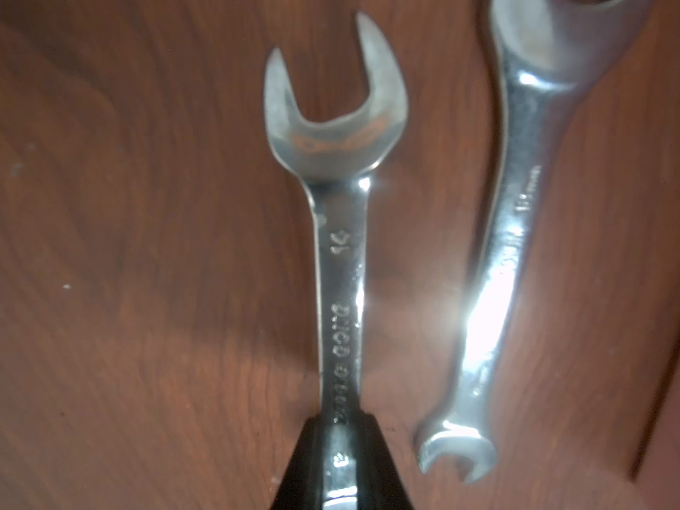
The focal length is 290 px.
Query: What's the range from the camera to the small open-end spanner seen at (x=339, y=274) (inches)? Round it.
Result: 4 inches
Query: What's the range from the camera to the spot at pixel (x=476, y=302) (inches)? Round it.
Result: 4 inches
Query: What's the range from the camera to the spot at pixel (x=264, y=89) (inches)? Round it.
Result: 3 inches
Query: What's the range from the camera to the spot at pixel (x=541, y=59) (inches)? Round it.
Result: 3 inches
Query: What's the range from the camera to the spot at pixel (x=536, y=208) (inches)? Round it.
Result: 3 inches
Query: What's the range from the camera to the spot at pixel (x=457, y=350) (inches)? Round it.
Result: 4 inches
